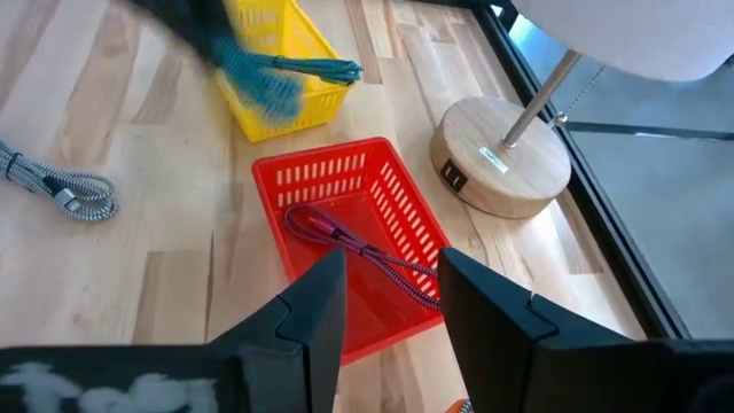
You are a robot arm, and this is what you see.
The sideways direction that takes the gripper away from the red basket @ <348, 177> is right.
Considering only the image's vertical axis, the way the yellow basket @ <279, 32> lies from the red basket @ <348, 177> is up.
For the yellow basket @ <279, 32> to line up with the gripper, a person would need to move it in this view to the right.
